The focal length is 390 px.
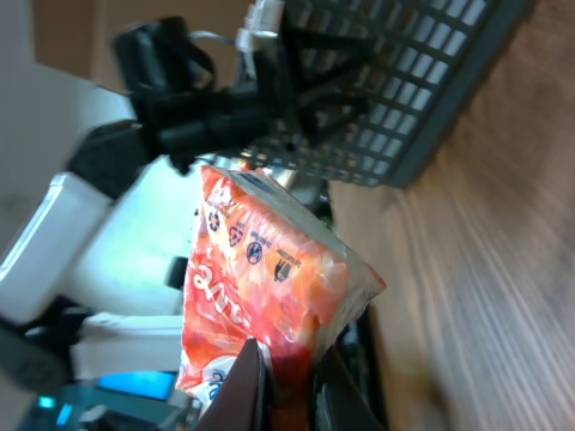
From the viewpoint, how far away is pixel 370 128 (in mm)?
506

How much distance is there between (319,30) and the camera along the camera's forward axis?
0.414 m

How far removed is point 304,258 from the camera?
0.264ft

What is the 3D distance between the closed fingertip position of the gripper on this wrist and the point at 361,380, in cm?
42.2

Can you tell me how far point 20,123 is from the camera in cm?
327.4

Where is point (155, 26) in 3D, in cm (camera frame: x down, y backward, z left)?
(-16.1, -33.0, 11.3)

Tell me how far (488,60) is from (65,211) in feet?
1.624

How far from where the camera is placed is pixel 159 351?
0.439 metres

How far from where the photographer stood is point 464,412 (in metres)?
0.335

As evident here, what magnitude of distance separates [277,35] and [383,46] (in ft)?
0.629

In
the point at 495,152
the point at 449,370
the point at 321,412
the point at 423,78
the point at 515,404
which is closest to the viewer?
the point at 321,412

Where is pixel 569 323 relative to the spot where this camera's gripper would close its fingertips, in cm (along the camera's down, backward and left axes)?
(4.2, -17.3, -19.7)

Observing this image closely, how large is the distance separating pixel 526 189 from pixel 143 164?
34.7cm

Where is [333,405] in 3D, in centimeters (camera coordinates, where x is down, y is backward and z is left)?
(3.1, -6.2, -0.7)

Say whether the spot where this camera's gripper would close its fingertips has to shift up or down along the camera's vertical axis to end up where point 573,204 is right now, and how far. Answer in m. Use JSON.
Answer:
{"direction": "up", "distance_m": 0.043}

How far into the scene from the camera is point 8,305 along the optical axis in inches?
15.45

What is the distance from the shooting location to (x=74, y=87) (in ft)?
10.402

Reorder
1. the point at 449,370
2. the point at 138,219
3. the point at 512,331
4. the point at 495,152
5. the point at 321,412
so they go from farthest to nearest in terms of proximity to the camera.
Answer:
1. the point at 138,219
2. the point at 495,152
3. the point at 449,370
4. the point at 512,331
5. the point at 321,412

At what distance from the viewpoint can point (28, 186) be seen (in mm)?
3508

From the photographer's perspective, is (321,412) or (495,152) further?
(495,152)

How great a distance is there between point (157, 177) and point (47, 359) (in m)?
2.837

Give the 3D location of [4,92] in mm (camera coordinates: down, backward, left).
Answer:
(-1001, -3159, 2308)

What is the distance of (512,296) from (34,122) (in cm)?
385.5

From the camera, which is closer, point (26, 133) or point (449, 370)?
point (449, 370)

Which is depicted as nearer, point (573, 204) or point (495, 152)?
point (573, 204)

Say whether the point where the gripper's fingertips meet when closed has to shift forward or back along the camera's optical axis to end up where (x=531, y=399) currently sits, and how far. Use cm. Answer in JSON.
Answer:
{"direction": "forward", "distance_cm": 18.4}

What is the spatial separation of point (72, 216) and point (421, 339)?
38.1cm
